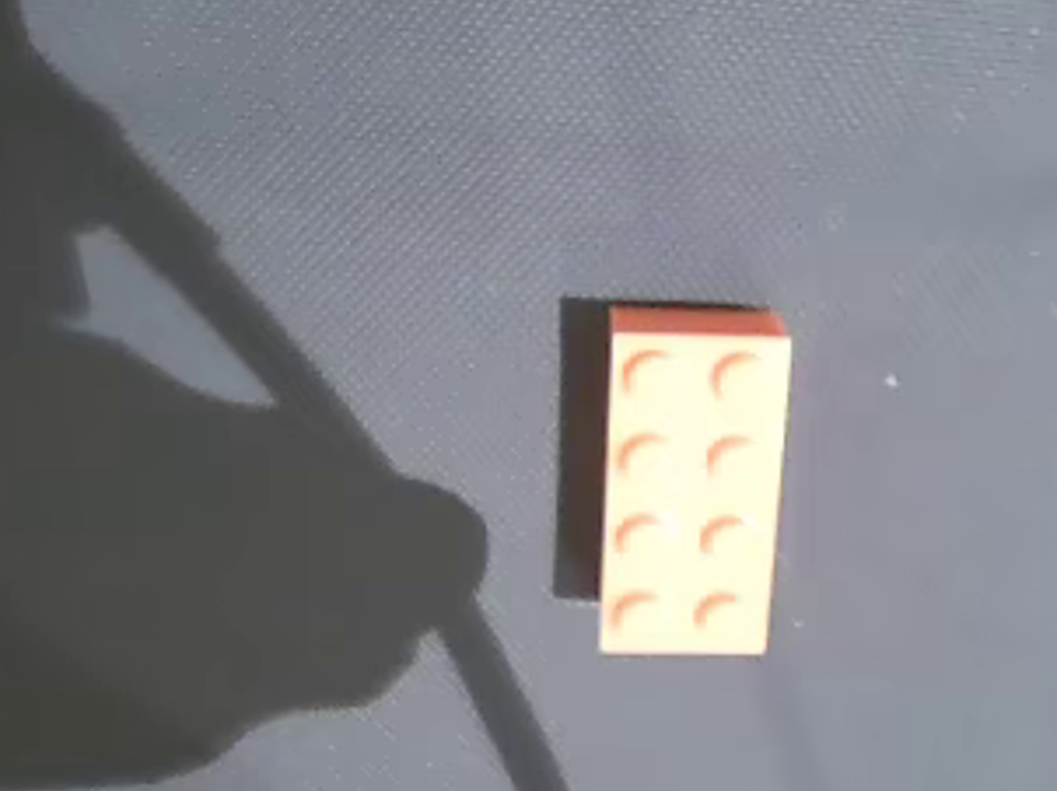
I need the length of the orange lego block. In cm, please. Just the number.
3.2
Set the gripper width for the orange lego block: how wide is it? In cm, please. Just the number.
1.6
what is distance of the orange lego block to the camera
In cm, please. Just the number.
10.7
